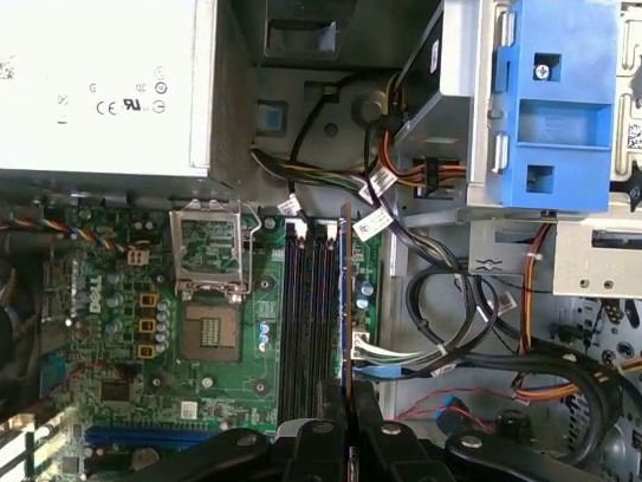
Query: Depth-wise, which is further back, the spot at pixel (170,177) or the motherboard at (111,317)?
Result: The more distant is the motherboard at (111,317).
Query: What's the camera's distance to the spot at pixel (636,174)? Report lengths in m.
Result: About 0.192 m from the camera.
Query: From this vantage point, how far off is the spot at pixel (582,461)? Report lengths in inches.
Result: Maybe 9.3 in.
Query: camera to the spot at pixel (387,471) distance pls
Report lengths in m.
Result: The camera is 0.093 m from the spot at pixel (387,471).
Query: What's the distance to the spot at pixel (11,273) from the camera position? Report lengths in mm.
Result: Close to 253 mm.
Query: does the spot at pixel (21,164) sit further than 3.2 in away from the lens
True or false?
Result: true
